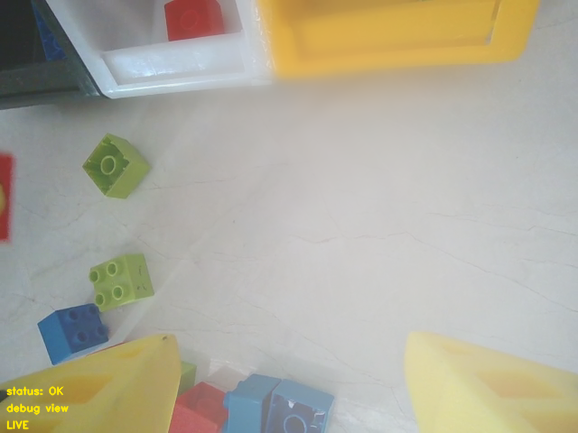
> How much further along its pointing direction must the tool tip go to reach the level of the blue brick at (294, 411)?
56 mm.
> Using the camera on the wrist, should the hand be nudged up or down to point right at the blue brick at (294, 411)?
Down.
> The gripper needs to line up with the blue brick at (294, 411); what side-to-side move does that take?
3 mm right.
